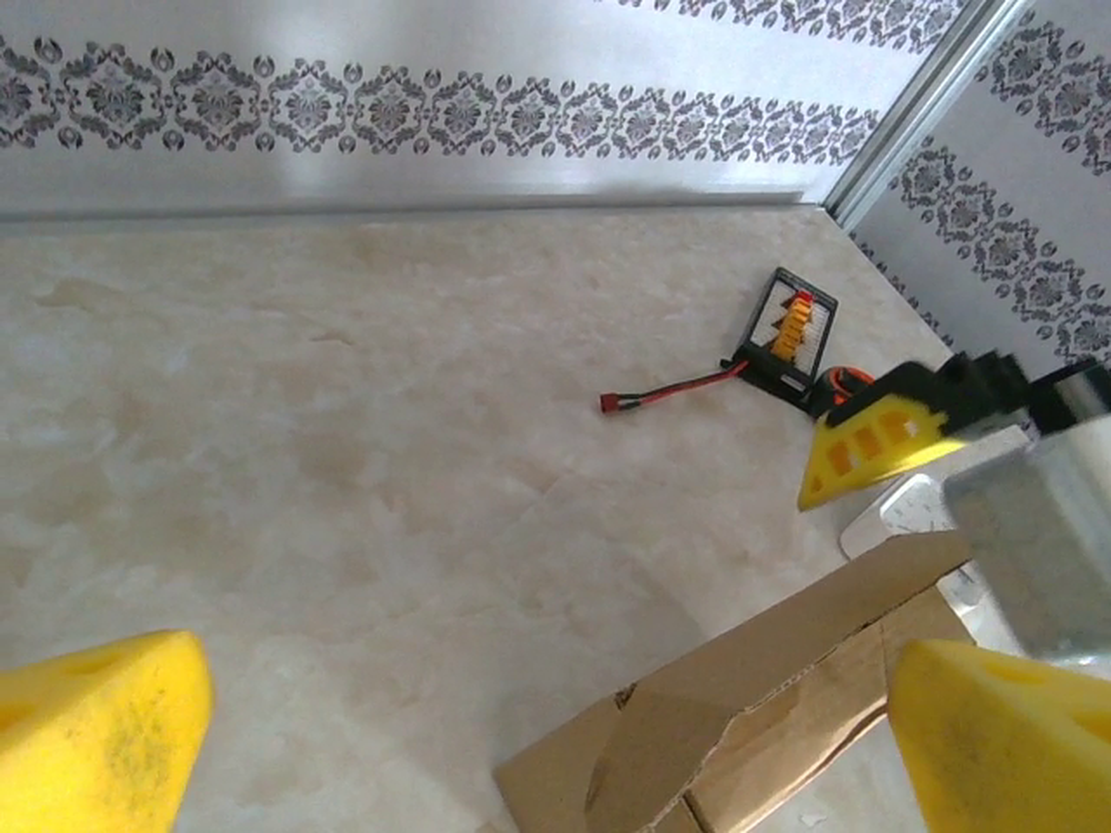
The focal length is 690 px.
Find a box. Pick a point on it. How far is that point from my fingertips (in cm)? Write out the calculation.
Where the fingertips would meet: at (549, 671), depth ≈ 9.4 cm
Box: at (696, 750), depth ≈ 17.1 cm
Forward = object depth − fingertip depth = 17.1 − 9.4 = 7.7 cm
Right of the fingertips ≈ 3.8 cm
Down from the fingertips ≈ 4.9 cm
Straight-line distance = √(forward² + right² + down²) = √(7.7² + 3.8² + 4.9²) = 9.9 cm
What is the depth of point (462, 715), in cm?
34.1
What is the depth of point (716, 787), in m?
0.202
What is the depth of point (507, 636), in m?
0.373
